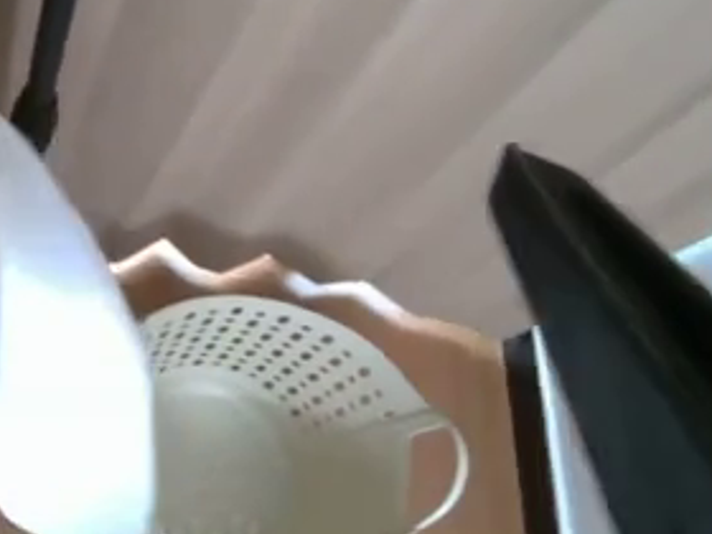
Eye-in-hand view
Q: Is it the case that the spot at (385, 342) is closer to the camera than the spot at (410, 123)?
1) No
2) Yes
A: 1)
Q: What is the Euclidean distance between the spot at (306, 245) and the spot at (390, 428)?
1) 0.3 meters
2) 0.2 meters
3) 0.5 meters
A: 1)
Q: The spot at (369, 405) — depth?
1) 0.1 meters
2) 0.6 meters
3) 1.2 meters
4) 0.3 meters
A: 3)
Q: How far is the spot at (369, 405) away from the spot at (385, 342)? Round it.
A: 0.3 meters
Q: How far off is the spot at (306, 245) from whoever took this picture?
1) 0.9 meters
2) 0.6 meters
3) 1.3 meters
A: 3)
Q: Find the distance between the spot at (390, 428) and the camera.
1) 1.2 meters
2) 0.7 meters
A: 1)
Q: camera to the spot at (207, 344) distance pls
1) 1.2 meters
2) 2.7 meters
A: 1)
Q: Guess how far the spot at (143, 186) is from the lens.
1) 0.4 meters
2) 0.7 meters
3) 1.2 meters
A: 3)
